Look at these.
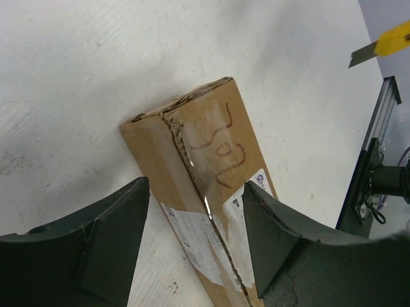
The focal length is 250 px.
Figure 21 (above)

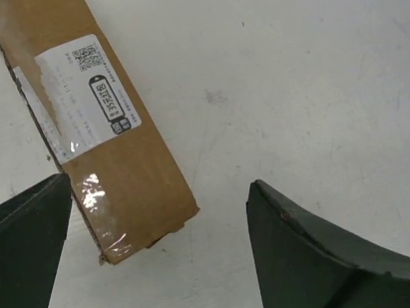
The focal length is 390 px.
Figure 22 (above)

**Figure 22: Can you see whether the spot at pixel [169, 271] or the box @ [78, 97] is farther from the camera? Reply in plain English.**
Of the spot at pixel [169, 271] and the box @ [78, 97], the camera is farther from the spot at pixel [169, 271].

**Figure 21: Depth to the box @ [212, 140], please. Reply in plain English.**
From the lens, the box @ [212, 140] is about 0.169 metres away.

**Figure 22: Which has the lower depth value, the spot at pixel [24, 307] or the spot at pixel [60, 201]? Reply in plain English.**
Of the two, the spot at pixel [24, 307] and the spot at pixel [60, 201], the one nearest the camera is the spot at pixel [24, 307].

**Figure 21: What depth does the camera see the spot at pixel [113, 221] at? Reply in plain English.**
From the look of it, the spot at pixel [113, 221] is 0.093 metres from the camera.

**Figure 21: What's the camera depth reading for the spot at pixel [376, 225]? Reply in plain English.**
The depth of the spot at pixel [376, 225] is 0.581 metres.

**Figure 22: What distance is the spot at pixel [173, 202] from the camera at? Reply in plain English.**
The distance between the lens and the spot at pixel [173, 202] is 0.260 metres.

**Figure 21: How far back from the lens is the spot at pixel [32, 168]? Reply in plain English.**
Measured from the camera, the spot at pixel [32, 168] is 0.165 metres away.

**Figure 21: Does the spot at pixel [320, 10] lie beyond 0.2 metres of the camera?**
Yes.

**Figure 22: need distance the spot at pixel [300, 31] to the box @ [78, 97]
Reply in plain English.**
The spot at pixel [300, 31] and the box @ [78, 97] sit about 0.238 metres from each other.

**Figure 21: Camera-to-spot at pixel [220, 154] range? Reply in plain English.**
From the lens, the spot at pixel [220, 154] is about 0.174 metres away.

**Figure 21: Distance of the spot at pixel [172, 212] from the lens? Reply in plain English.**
In camera coordinates, the spot at pixel [172, 212] has a depth of 0.205 metres.

